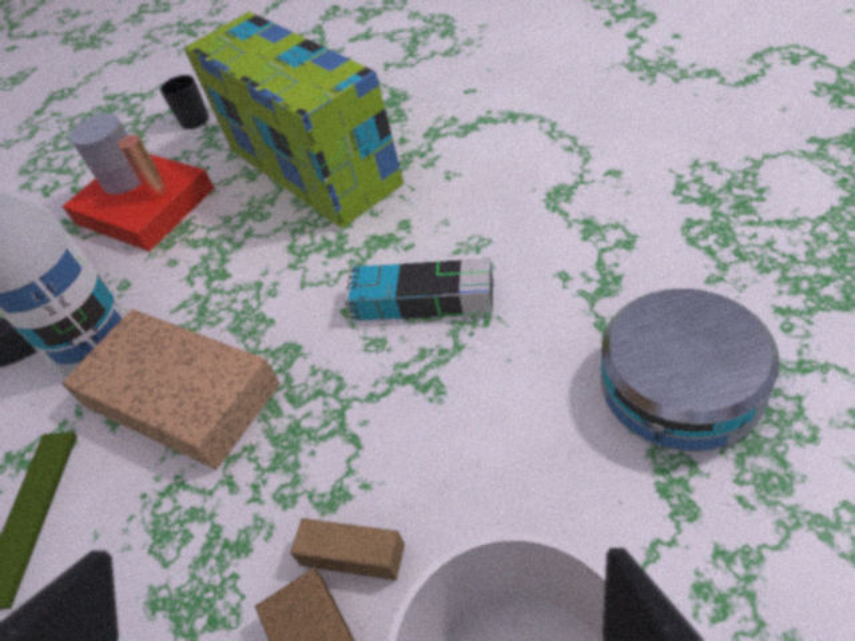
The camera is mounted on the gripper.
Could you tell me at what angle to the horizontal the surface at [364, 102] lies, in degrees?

about 90 deg

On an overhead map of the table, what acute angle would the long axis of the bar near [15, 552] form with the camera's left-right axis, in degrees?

about 89 deg

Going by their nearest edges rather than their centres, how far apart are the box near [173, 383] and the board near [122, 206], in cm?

about 9 cm

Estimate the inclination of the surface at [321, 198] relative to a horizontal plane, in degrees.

about 90 deg

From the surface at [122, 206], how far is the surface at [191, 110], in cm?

about 13 cm

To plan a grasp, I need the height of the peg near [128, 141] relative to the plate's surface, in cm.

about 5 cm

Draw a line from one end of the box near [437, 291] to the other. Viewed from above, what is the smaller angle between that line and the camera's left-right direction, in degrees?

about 5 deg

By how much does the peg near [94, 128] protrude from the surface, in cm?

about 5 cm

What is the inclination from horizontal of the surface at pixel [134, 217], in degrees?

about 0 deg

